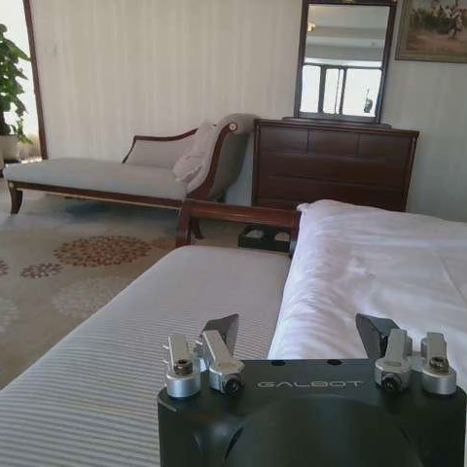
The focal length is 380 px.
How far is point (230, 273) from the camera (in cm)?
123.2
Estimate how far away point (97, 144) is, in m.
3.572
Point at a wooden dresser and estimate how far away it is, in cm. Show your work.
Position in the image: (309, 161)
Opposite edges: (254, 161), (411, 170)
Apparent size = √((411 − 254)² + (170 − 161)²) = 157 px
True size ≈ 115.0 cm
Depth = focal length × true size / apparent size = 380 × 115.0 / 157 = 278.3 cm
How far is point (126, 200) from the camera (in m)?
2.874
